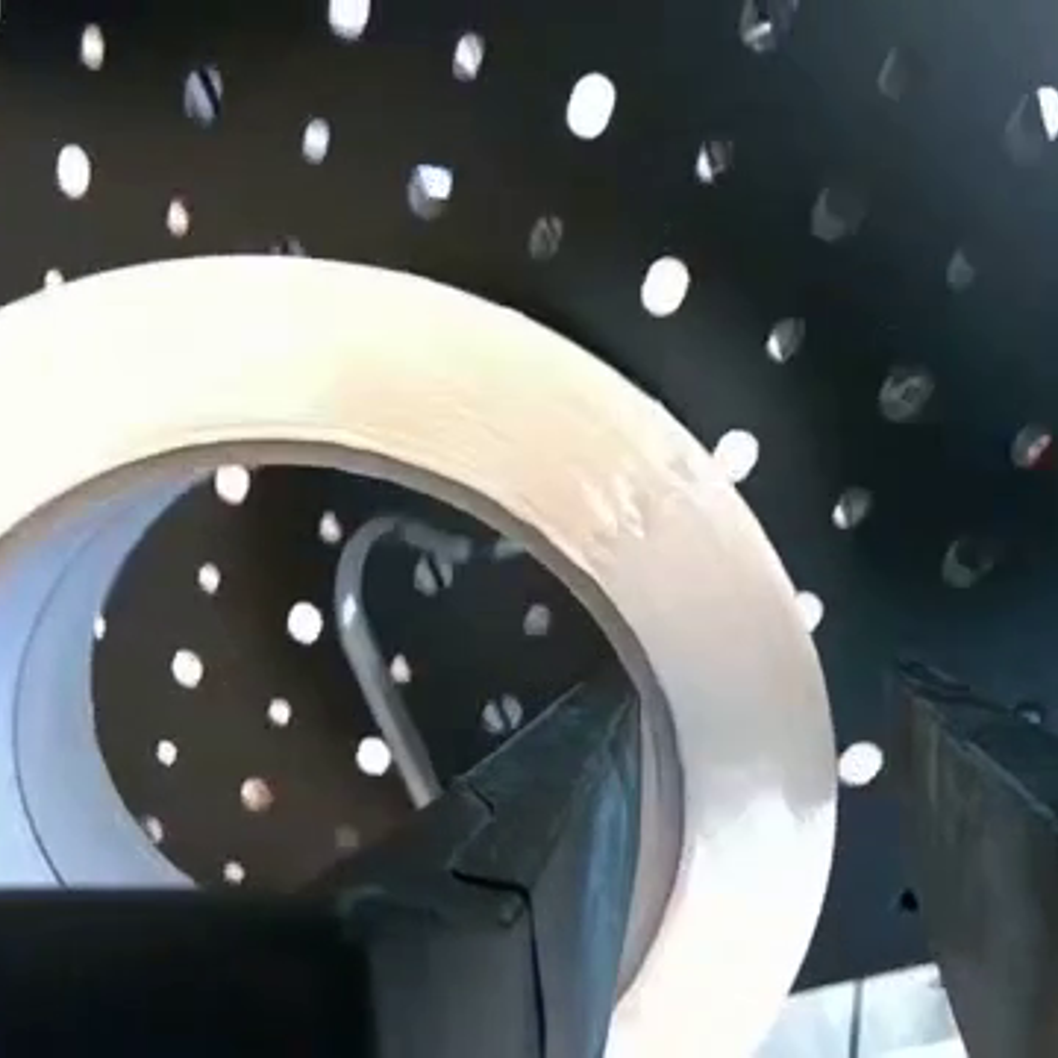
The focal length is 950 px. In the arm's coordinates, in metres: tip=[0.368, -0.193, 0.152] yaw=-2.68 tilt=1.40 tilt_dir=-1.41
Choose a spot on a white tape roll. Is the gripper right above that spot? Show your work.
White tape roll: pixel (171, 368)
Spot straight below the gripper: (761, 693)
Offset right in the image ≈ -0.062 m
Offset up in the image ≈ 0.013 m
Image right, in the arm's axes = (cos(yaw), sin(yaw)) = (cos(-2.68), sin(-2.68)) = (-0.895, -0.445)
Image up, in the arm's axes = (-sin(yaw), cos(yaw)) = (0.445, -0.895)
Move = offset right × image right + offset up × image up = -0.062 × (-0.895, -0.445) + 0.013 × (0.445, -0.895) = (0.061, 0.016) m
Goal = tip + move = (0.368, -0.193) + (0.061, 0.016) = (0.429, -0.177) m
Length of the move = √(0.061² + 0.016²) = 0.063 m
Lined up (within 0.02 m)? 0.063 ≥ 0.02, so no
